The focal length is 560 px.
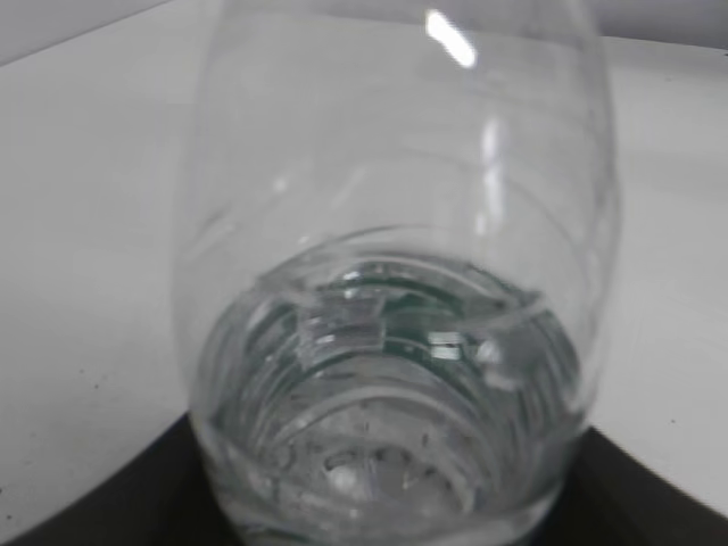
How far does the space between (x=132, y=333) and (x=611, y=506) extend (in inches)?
6.33

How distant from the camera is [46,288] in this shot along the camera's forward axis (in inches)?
8.04

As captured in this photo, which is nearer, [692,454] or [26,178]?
[692,454]

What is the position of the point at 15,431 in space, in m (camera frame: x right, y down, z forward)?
(-0.096, 0.049, 0.155)

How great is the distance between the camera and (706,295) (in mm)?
218

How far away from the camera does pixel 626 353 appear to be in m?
0.192

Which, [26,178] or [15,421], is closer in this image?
[15,421]

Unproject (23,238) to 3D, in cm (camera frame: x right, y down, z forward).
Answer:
(-13.7, -0.6, 22.8)

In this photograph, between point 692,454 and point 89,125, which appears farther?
point 89,125

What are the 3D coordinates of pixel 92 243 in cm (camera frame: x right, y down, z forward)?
(-11.0, -0.4, 22.8)

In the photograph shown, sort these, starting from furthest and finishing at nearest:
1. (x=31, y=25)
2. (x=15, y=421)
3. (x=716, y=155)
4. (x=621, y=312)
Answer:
1. (x=31, y=25)
2. (x=716, y=155)
3. (x=621, y=312)
4. (x=15, y=421)

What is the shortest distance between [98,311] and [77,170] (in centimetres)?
11.1

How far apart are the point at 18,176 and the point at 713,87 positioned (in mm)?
436

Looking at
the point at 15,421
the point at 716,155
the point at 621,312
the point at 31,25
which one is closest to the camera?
the point at 15,421

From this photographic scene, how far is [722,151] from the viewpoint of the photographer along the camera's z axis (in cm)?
31.5

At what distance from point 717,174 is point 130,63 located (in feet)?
1.250

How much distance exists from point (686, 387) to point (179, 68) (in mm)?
365

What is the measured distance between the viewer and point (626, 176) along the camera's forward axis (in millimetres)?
290

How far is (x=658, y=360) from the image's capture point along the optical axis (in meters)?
0.190

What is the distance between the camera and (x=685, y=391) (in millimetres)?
180

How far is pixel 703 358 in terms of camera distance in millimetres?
192

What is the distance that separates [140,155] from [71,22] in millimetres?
270

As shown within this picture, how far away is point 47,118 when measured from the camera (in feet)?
1.053
